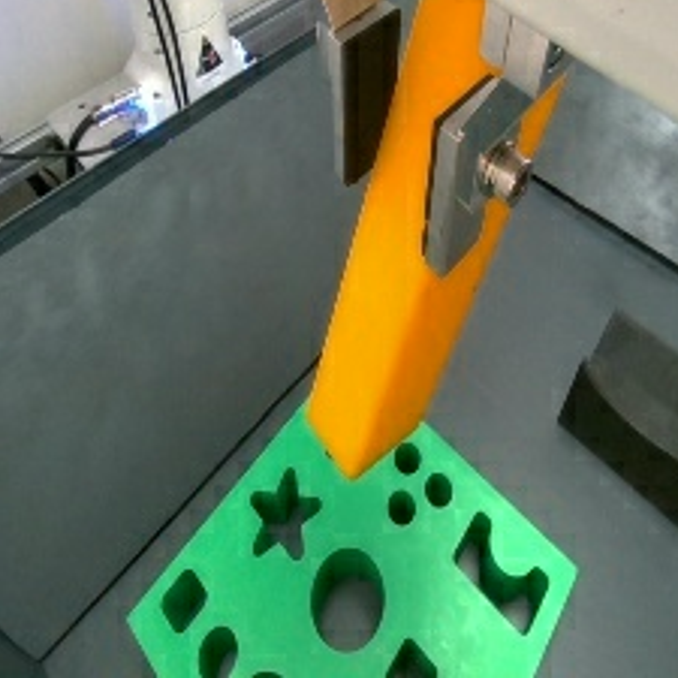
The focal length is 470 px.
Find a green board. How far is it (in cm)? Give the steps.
Position in the image: (459, 583)
Edges: (188, 543), (549, 543)
Span in the image = 549 - 188 = 361 px
Physical span ≈ 27.2 cm
Distance = focal length · physical span / span in the image = 470 · 27.2 / 361 = 35.4 cm
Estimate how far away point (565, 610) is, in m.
0.373
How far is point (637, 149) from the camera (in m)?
0.569
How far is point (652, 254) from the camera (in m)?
0.565
